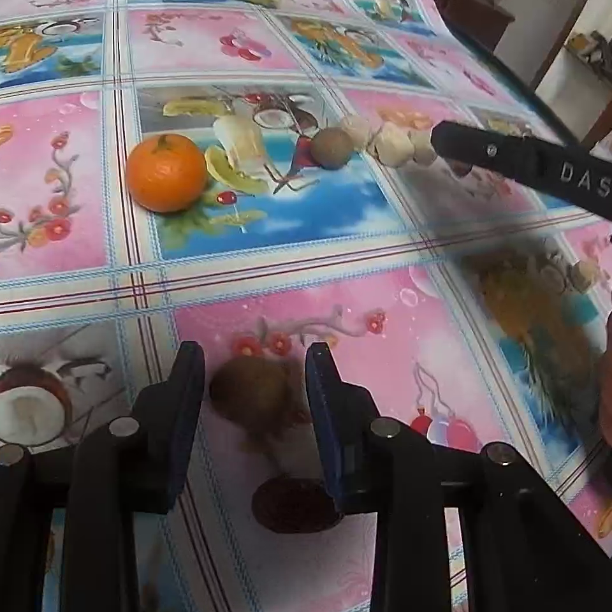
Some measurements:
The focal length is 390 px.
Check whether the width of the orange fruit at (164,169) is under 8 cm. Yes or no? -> yes
